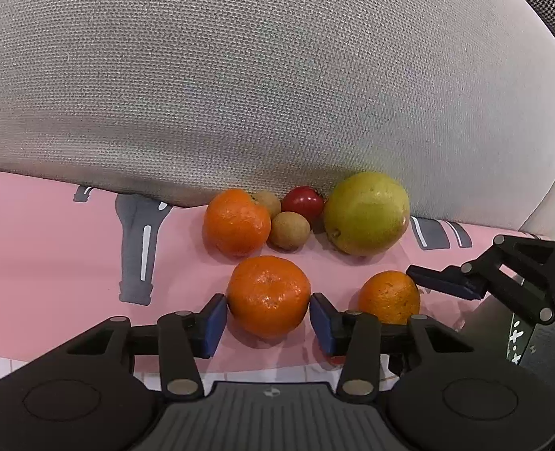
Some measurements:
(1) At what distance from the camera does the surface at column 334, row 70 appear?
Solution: Around 173 millimeters.
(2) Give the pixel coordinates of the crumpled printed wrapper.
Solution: I'd need a view that shows the crumpled printed wrapper, and this one doesn't.
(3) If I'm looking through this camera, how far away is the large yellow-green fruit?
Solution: Around 199 millimeters.
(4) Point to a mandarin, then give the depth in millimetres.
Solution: column 268, row 296, 134 millimeters
